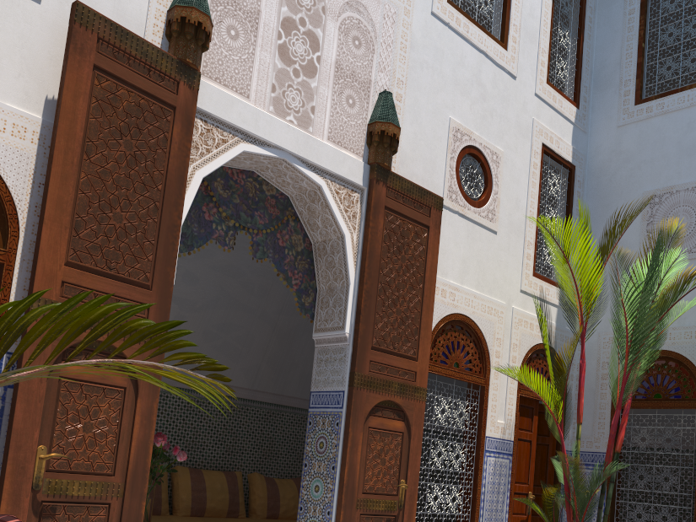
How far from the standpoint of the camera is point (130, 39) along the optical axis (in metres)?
3.14

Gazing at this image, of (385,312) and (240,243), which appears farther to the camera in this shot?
(240,243)

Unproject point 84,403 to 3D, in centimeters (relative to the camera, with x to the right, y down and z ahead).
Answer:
(-100, 54, 277)

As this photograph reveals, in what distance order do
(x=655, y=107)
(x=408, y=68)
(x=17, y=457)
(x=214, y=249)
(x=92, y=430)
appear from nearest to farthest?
(x=17, y=457), (x=92, y=430), (x=408, y=68), (x=655, y=107), (x=214, y=249)

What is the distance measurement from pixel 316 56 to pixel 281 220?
2.73 feet

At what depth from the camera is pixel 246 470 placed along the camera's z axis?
6.01 meters

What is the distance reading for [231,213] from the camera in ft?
12.5

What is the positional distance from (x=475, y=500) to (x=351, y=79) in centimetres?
257

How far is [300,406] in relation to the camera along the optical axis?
6.51m

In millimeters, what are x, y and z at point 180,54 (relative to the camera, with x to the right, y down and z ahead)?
(-703, -851, 3321)

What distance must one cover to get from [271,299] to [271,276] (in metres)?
0.21

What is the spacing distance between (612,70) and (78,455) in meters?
4.92

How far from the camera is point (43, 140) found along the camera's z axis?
2.92m

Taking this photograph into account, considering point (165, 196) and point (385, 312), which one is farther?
point (385, 312)

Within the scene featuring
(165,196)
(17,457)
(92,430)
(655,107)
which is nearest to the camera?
(17,457)

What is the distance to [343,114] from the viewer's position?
4060mm

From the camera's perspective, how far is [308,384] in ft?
21.7

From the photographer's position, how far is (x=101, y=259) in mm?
2903

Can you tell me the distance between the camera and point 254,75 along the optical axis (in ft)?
12.1

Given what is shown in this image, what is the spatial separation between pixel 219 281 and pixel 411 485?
280 cm

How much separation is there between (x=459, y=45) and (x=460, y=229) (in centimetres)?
115

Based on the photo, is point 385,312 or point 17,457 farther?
point 385,312

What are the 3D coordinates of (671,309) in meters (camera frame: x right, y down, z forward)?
(2.01, 0.30, 4.55)
